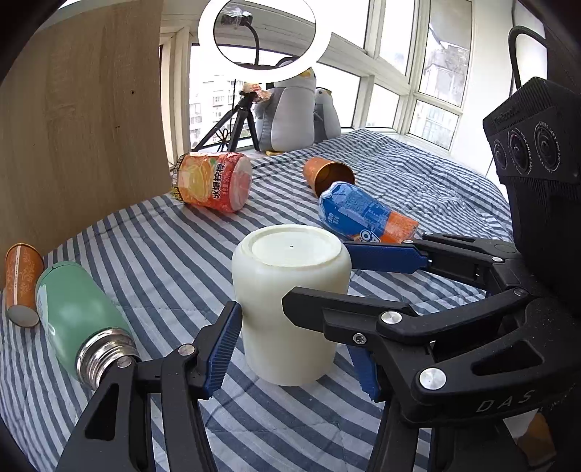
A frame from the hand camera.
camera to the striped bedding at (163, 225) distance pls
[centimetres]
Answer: Approx. 27.7 cm
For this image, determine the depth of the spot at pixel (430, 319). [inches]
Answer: Approx. 2.4 in
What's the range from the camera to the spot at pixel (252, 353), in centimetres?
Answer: Approx. 13.7 cm
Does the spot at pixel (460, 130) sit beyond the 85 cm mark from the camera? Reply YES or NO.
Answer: YES
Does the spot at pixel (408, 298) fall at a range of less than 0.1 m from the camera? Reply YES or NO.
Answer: NO
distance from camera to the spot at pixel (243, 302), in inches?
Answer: Approx. 4.7 in
